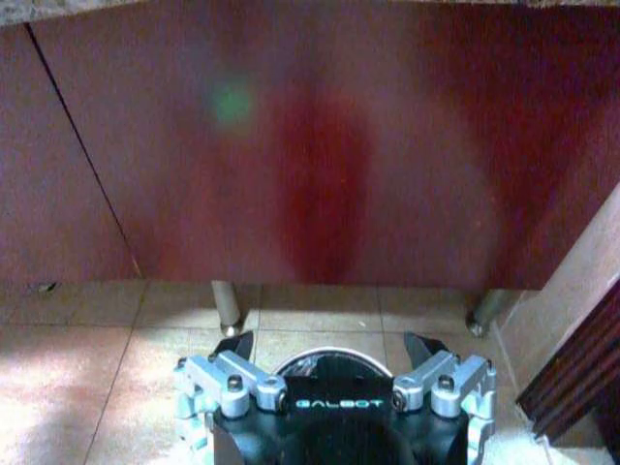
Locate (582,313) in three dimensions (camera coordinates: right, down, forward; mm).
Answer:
(436, 89, 500)

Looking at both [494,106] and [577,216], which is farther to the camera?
[577,216]

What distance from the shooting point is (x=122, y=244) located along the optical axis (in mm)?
513

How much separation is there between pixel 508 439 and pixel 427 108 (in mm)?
497

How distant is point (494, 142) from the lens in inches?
16.20

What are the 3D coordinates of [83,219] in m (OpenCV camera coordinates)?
(-0.354, -0.023, 0.483)

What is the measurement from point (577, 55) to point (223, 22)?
39.6 cm

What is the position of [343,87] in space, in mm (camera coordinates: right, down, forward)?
(37, -136, 374)

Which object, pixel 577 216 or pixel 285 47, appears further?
pixel 577 216

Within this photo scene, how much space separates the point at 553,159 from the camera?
42.4 cm

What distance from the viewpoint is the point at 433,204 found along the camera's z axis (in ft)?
1.537

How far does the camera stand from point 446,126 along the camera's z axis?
39.9cm

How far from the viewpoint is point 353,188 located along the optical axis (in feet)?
1.486

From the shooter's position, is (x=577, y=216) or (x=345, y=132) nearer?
(x=345, y=132)

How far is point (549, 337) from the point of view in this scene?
560mm

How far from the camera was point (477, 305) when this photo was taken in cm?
70.2

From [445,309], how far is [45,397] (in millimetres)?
844

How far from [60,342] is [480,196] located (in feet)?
2.701

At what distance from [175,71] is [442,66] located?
0.308m

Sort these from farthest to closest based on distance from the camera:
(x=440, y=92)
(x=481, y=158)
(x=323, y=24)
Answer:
(x=481, y=158)
(x=440, y=92)
(x=323, y=24)

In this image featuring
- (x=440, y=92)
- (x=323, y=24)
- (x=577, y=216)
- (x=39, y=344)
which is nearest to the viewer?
(x=323, y=24)

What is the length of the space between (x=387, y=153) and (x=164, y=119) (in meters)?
0.290

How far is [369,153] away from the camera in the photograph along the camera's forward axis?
16.62 inches
